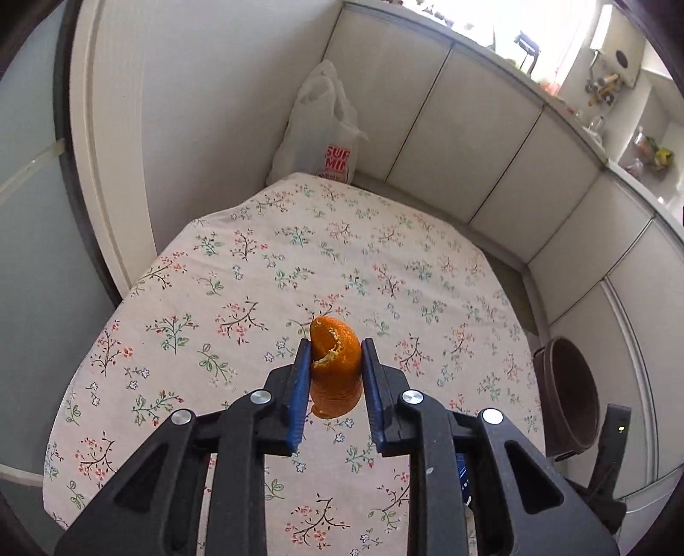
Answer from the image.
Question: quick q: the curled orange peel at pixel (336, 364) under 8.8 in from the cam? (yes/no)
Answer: Yes.

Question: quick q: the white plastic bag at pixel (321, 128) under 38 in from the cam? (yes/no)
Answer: Yes.

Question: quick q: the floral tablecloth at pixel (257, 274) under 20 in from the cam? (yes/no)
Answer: Yes.

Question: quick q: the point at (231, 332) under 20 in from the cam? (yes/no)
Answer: Yes.

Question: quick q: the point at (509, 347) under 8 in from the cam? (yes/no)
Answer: No.

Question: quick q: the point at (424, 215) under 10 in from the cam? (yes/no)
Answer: No.

